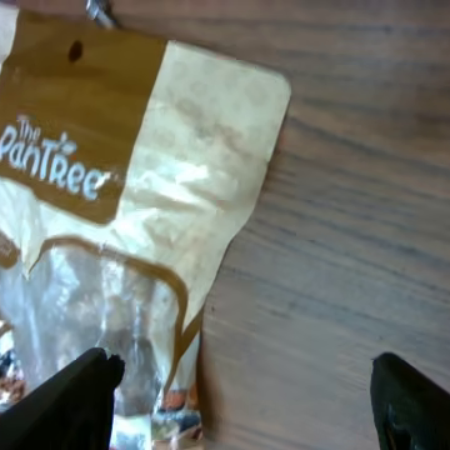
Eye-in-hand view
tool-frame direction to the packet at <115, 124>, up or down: up
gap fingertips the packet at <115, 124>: 10.3 centimeters
